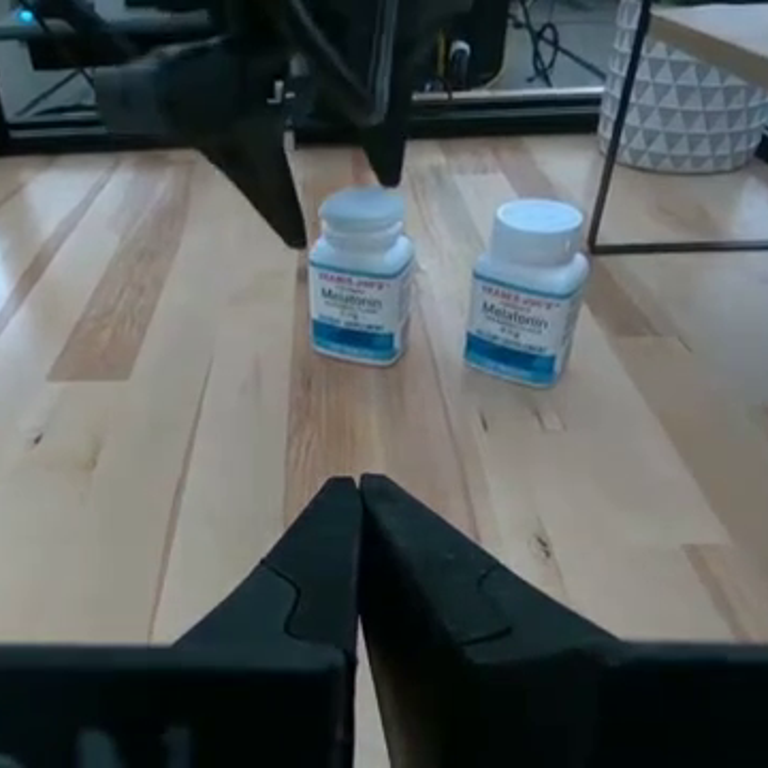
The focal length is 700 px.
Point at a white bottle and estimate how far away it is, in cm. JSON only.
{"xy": [532, 265], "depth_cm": 31.7}
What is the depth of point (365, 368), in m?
0.372
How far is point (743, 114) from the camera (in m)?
0.553
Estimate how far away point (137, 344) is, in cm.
39.9
